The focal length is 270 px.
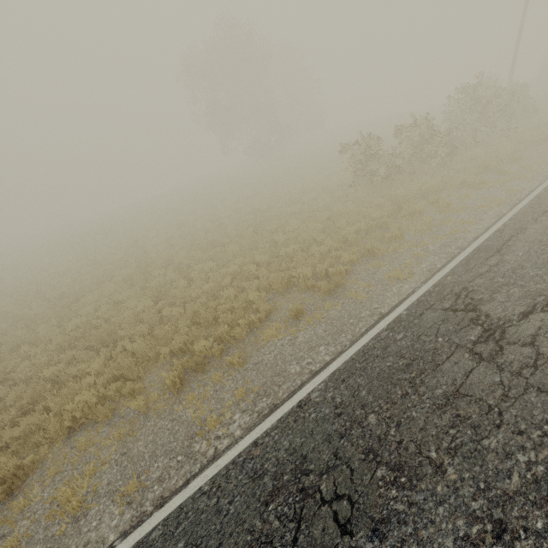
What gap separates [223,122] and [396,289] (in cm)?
2905

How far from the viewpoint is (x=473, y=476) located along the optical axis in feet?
10.7

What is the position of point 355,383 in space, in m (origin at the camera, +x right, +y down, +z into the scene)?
(1.45, 1.93, 4.85)

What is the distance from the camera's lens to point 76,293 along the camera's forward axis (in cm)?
1307

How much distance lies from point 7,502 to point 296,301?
23.4 feet

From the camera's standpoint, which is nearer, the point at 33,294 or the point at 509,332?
the point at 509,332

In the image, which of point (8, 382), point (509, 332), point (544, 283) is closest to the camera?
point (509, 332)

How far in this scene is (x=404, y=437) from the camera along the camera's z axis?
385cm

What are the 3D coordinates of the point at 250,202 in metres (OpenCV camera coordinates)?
(-1.66, -5.04, 19.31)

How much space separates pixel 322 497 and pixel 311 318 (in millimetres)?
3805

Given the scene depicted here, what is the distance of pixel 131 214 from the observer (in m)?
30.9

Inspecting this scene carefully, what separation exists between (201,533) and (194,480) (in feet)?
2.41

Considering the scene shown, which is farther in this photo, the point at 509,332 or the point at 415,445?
the point at 509,332

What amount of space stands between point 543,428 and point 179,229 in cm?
2034

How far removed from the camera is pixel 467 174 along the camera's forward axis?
12695 mm

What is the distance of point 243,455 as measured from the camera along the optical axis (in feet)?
14.3

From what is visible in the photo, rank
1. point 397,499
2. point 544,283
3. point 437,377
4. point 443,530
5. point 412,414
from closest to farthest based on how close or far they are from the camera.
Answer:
1. point 443,530
2. point 397,499
3. point 412,414
4. point 437,377
5. point 544,283

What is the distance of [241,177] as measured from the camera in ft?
100

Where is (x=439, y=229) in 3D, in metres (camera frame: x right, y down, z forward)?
(5.44, -1.45, 9.00)

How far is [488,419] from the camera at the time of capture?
3.71 meters

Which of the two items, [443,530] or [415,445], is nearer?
[443,530]
